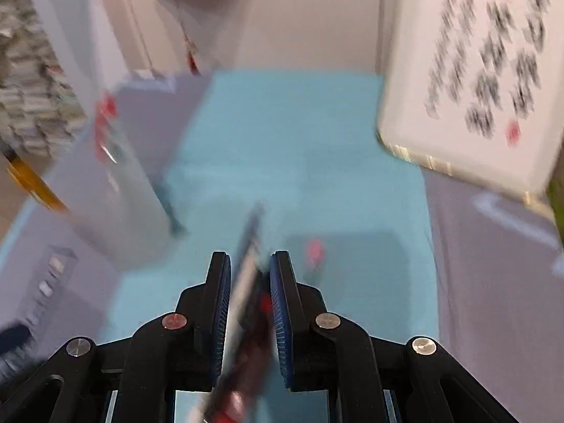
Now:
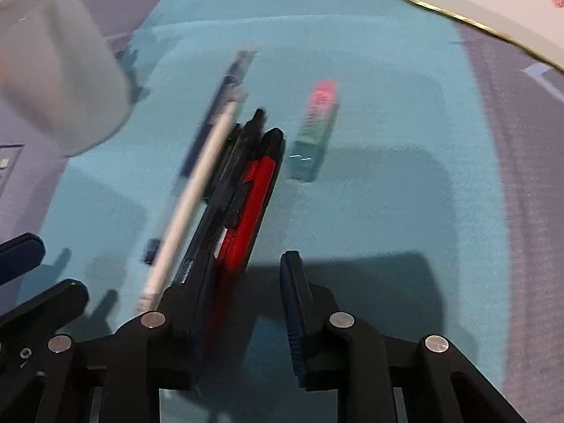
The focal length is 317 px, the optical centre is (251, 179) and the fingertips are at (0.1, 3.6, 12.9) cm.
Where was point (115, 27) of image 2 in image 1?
[148, 156]
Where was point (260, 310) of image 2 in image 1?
[268, 374]
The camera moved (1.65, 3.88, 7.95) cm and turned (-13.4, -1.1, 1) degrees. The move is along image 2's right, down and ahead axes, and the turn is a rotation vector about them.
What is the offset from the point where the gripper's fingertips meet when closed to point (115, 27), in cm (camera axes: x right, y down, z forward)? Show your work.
Match in image 1: (148, 156)
Lens distortion: too large to triangulate
Depth ≈ 25.2 cm
Right of the camera ≈ -12.6 cm
Down from the camera ≈ -14.2 cm
Offset = (right, down, depth) - fingertips = (-12.6, -14.2, 25.2) - (0.1, 3.6, 12.9) = (-12.7, -17.8, 12.3) cm
Between the fingers? no
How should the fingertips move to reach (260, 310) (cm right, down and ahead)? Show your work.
Match in image 1: (268, 374)
Lens distortion: too large to triangulate
Depth ≈ 12.2 cm
Right of the camera ≈ 0.4 cm
Down from the camera ≈ 5.4 cm
Offset = (right, down, depth) - fingertips = (0.4, 5.4, 12.2) - (0.1, 3.6, 12.9) = (0.3, 1.8, -0.7) cm
Between the fingers? maybe
